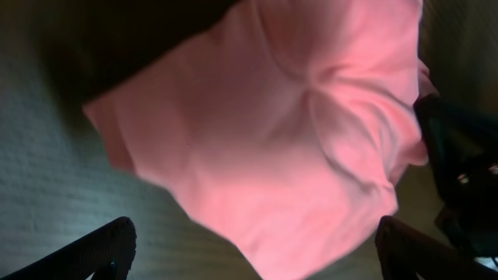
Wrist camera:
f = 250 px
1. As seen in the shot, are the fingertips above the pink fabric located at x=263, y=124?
No
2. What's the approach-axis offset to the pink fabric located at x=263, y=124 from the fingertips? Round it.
Approximately 8 centimetres
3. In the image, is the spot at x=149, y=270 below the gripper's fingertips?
Yes
